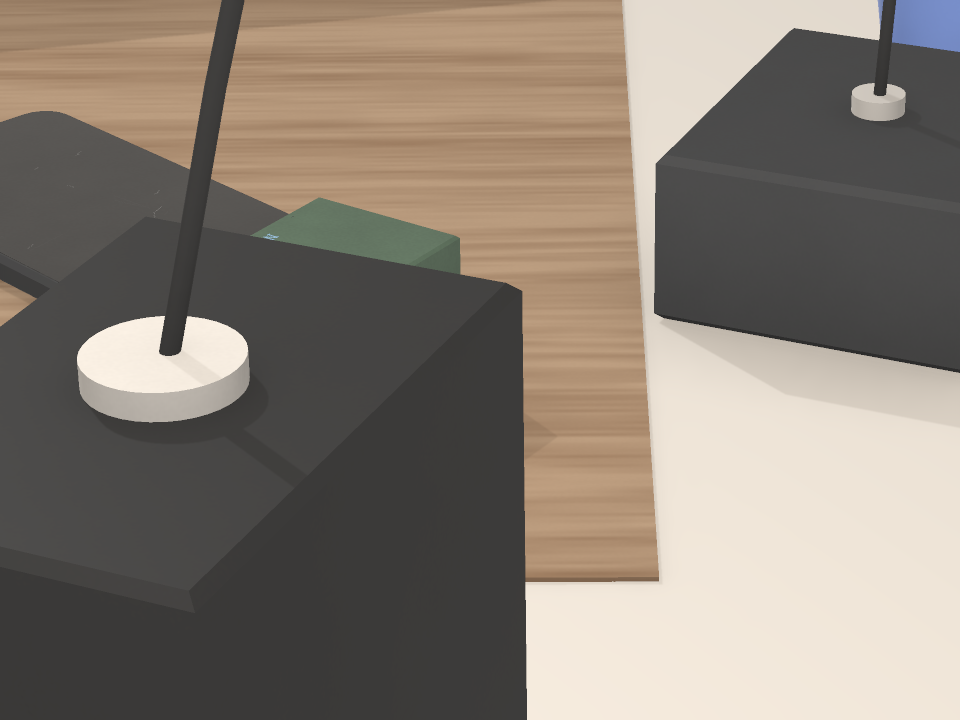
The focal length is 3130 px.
Tell me how far into the scene the point at [678, 657] sits, measured from the camera. Answer in meters. Number only.
0.674
Out of the point at [519, 668] and the point at [223, 590], which is closer in?
point at [223, 590]
what is distance between the point at [223, 590] and the point at [435, 672]
Answer in meters. Number only.
0.084
Compared with the point at [435, 672], is the point at [856, 246] closer to the camera? Reply YES or NO.
NO
How long would a straight line from the point at [856, 246] to the point at [486, 696] be, in meters? Number only.
0.279
